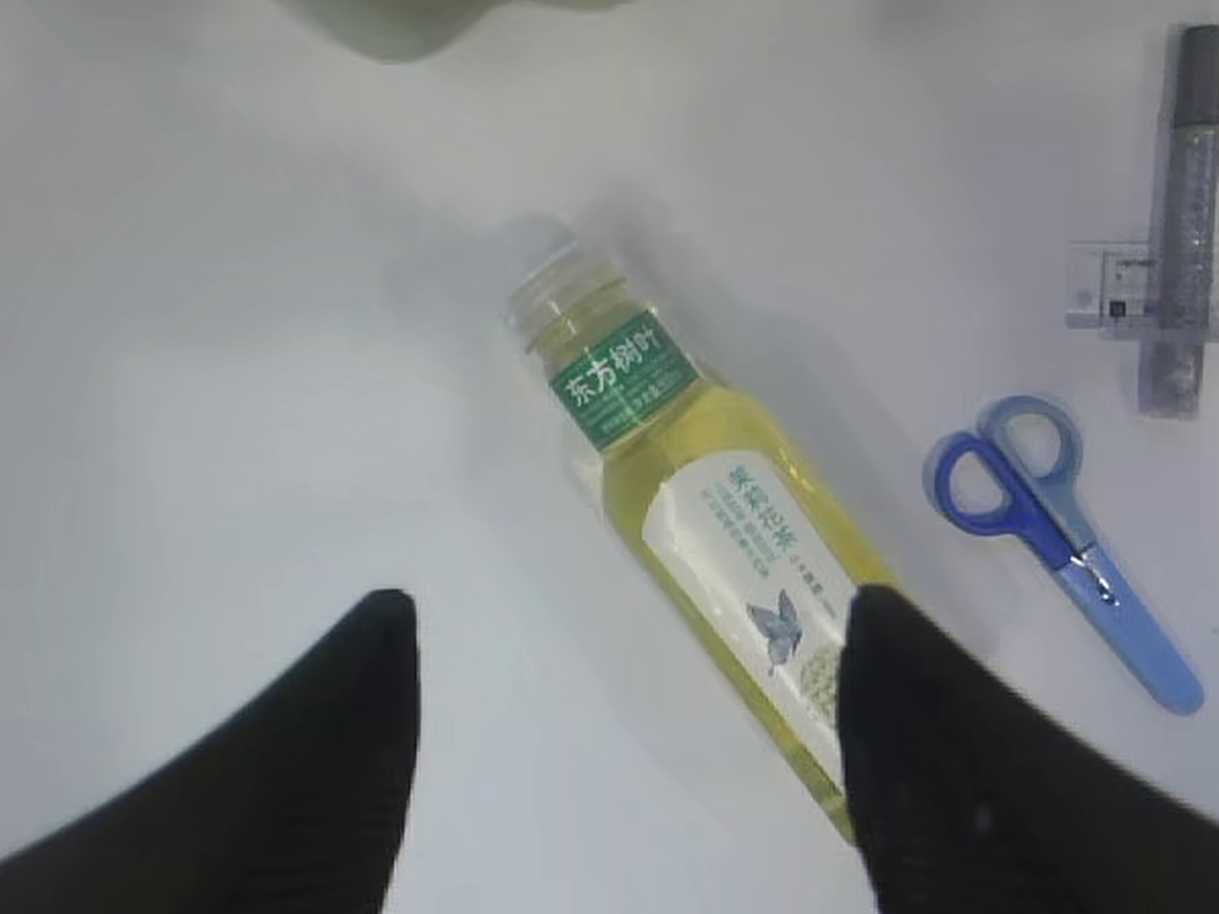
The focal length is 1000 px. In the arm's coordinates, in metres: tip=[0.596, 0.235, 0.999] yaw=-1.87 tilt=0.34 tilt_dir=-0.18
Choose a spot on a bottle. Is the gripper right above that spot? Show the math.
Bottle: at (701, 516)
Where the gripper would land: (646, 485)
Gap right in the picture: about 0.016 m
Gap up in the picture: about -0.009 m
Picture right, in the arm's axes = (cos(yaw), sin(yaw)) = (cos(-1.87), sin(-1.87)) = (-0.295, -0.956)
Picture up, in the arm's axes = (-sin(yaw), cos(yaw)) = (0.956, -0.295)
Move = gap right * picture right + gap up * picture up = 0.016 * (-0.295, -0.956) + (-0.009) * (0.956, -0.295) = (-0.013, -0.013) m
New position = tip + move = (0.596, 0.235) + (-0.013, -0.013) = (0.583, 0.222) m
Length of the move = sqrt((-0.013)^2 + (-0.013)^2) = 0.018 m
Lined up (within 0.02 m)? 0.018 < 0.02, so yes
